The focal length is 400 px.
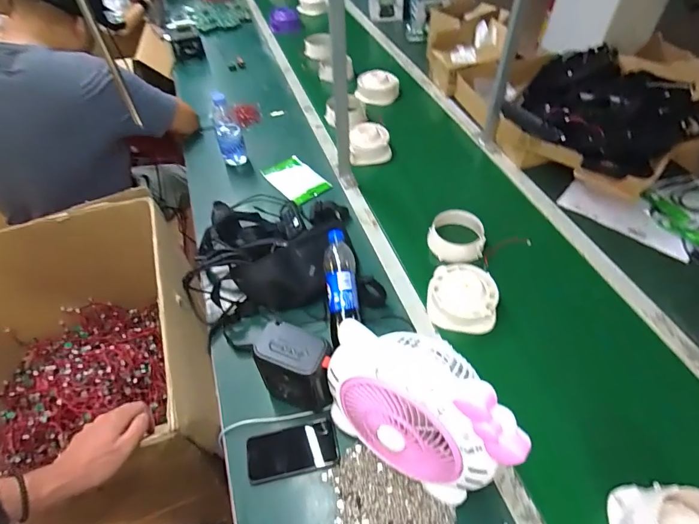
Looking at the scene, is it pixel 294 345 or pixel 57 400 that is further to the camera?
pixel 57 400

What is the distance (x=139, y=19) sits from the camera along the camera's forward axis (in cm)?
160.9

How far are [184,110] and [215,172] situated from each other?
237 millimetres

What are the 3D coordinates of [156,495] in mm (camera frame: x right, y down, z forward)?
(-339, 410, 703)

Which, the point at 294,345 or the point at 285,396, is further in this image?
the point at 285,396

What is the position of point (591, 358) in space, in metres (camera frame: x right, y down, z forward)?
(0.625, 0.249, 1.032)

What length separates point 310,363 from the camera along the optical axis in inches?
23.72

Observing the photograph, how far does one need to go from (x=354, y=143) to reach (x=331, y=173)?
273 mm

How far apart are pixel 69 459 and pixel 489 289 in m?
0.730

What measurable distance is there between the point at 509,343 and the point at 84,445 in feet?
3.301

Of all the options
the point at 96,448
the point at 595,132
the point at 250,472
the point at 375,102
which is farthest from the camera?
the point at 375,102

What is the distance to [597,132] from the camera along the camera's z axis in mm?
929

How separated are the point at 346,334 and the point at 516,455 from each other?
0.249 m

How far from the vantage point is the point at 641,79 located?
1079 mm

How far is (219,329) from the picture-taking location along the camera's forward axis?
2.681 feet

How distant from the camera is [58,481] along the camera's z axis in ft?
1.534

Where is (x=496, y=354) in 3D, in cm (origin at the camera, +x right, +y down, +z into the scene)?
(42.4, 26.5, 115.4)

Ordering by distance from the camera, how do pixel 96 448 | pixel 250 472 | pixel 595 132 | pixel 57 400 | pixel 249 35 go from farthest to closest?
1. pixel 249 35
2. pixel 595 132
3. pixel 57 400
4. pixel 250 472
5. pixel 96 448

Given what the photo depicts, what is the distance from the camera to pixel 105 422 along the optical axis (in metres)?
0.548

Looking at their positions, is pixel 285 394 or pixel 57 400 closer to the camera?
pixel 285 394

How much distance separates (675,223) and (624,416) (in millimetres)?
474

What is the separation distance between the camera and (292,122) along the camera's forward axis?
1.371m

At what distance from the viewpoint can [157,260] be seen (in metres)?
0.757
